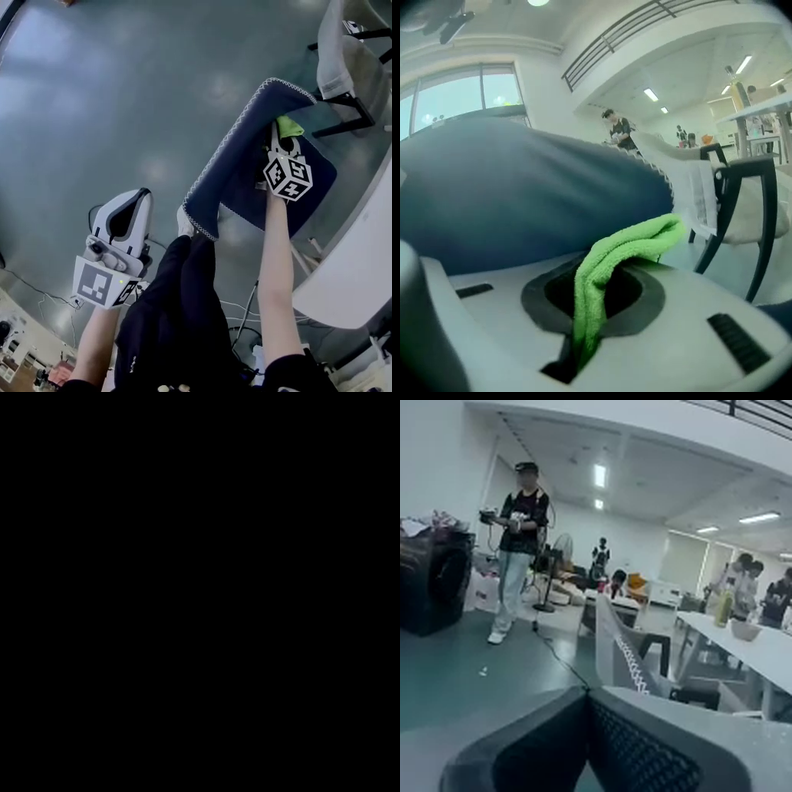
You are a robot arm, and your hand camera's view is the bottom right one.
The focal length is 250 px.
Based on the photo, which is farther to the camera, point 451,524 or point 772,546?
point 772,546

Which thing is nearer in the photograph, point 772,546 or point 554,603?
point 554,603

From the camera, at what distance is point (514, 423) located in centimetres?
309.9

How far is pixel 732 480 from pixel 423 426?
403.0 cm

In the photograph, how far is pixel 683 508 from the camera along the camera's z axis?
16.294 ft

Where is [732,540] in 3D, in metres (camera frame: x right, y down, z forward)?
(2.992, -1.146, 5.169)

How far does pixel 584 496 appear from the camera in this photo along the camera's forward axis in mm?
5119

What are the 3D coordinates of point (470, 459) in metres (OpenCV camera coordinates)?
(-1.608, -1.718, 2.749)

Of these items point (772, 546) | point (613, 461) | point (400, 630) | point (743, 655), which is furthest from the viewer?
point (772, 546)

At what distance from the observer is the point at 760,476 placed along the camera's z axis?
9.749 feet

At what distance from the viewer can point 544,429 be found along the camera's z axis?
3.156 meters

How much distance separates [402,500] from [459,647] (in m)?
1.508

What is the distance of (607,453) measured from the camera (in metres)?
3.570

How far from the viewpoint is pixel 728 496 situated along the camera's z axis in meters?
3.988

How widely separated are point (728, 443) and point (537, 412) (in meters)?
2.090

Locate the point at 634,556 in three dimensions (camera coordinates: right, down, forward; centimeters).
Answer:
(81.1, -83.3, 532.6)

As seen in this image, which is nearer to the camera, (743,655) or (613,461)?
(743,655)

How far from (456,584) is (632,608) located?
170.2 cm

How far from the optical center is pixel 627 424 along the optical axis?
2.246m

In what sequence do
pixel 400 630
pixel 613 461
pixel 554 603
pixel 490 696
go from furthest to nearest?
pixel 554 603 > pixel 613 461 > pixel 400 630 > pixel 490 696

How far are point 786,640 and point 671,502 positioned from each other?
4425mm

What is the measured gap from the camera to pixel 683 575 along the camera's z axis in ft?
17.518

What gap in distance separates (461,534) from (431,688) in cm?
123.4
